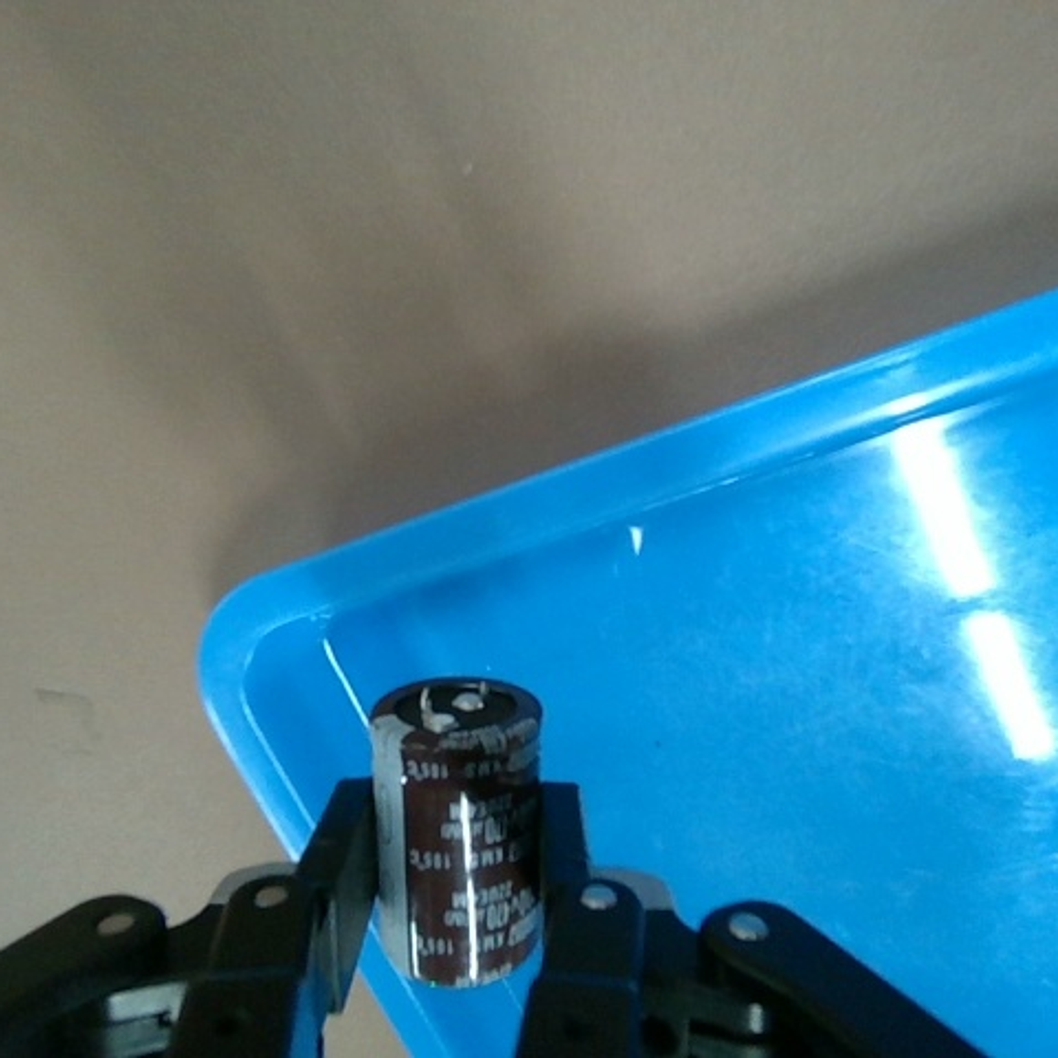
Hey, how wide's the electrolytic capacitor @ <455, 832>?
Just about 2.7 cm.
